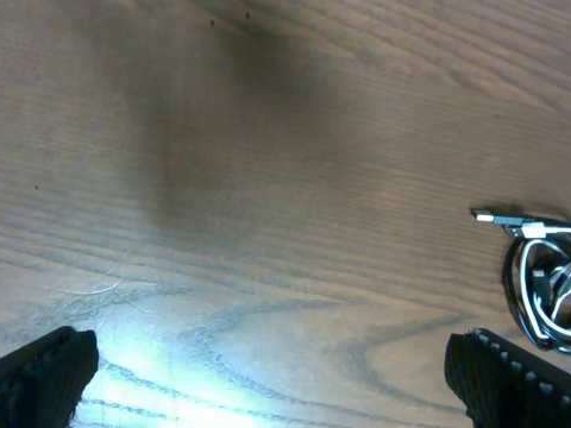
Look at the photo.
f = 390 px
What distance is the spot at pixel 24,153 from the camera at, in centimetres? Round it. Roughly 23 centimetres
Could you estimate how far the spot at pixel 176,172 is from the camera, in centimetres? Round it. Roughly 26 centimetres
In this picture, how far from the camera is the spot at pixel 130,389, in centimetres? Round it. Roughly 24 centimetres
